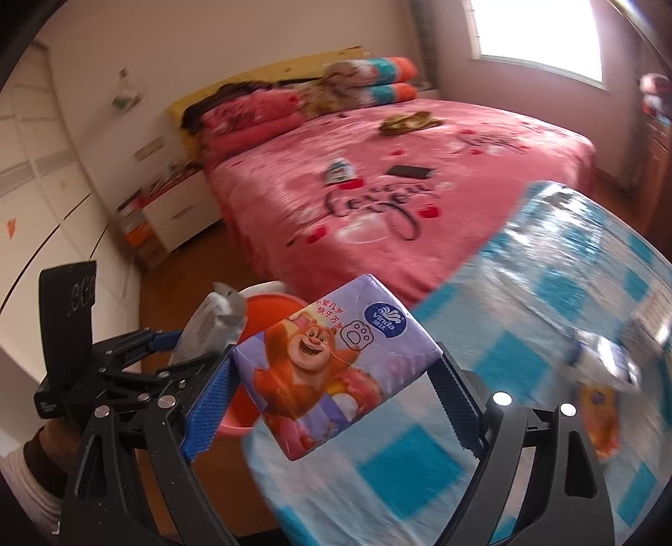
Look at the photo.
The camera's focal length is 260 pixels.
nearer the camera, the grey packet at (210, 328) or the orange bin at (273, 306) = grey packet
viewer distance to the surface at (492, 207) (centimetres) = 47.1
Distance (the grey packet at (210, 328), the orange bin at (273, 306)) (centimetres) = 22.9
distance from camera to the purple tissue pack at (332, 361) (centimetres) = 9.5
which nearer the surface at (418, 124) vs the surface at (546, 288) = surface at (546, 288)
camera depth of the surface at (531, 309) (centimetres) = 19.5
